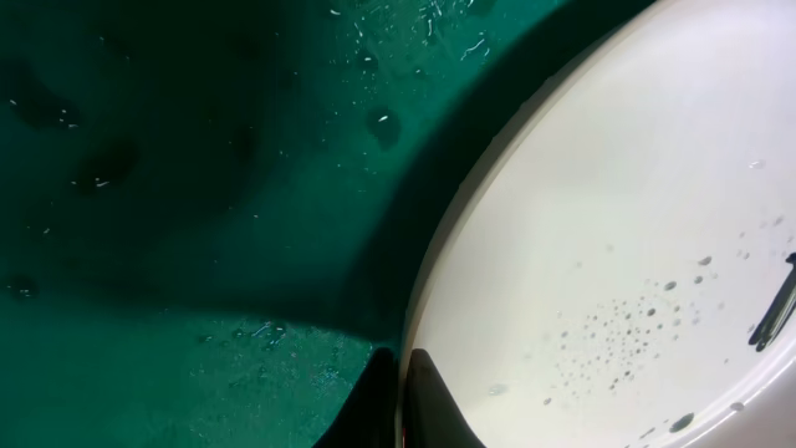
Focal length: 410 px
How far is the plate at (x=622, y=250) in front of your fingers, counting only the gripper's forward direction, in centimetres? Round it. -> Approx. 4cm.
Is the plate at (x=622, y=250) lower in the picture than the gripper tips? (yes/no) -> No.
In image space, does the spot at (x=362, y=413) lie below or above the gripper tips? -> Below.
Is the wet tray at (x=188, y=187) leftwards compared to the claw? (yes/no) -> Yes.
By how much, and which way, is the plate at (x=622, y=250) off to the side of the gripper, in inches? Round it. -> 3in to the right.
